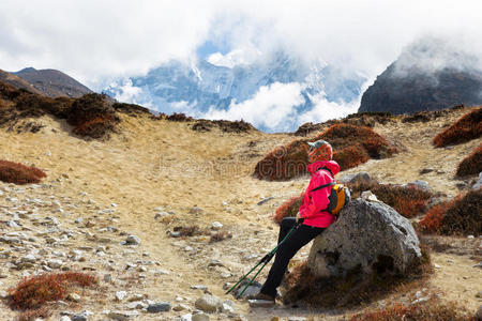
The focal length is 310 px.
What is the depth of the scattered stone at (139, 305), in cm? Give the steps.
Edge pixels: (127, 305), (148, 305)
Actual span: about 32.5 cm
Span in the image = 148 - 127 = 21 px
Depth = focal length * actual span / span in the image = 310 * 32.5 / 21 = 479.8 cm
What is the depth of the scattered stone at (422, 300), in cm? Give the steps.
Edge pixels: (410, 303), (430, 297)
Actual span: about 28.5 cm
Span in the image = sqrt((430 - 410)^2 + (303 - 297)^2) = 21 px
Depth = focal length * actual span / span in the image = 310 * 28.5 / 21 = 420.7 cm
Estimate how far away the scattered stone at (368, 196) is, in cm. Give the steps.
Edge pixels: (361, 196), (377, 197)
Actual span: about 34.2 cm
Span in the image = sqrt((377 - 361)^2 + (197 - 196)^2) = 16 px
Depth = focal length * actual span / span in the image = 310 * 34.2 / 16 = 662.6 cm
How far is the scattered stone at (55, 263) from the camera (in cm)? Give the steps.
Edge pixels: (47, 263), (62, 263)
Actual span: about 30.3 cm
Span in the image = 62 - 47 = 15 px
Depth = focal length * actual span / span in the image = 310 * 30.3 / 15 = 626.2 cm
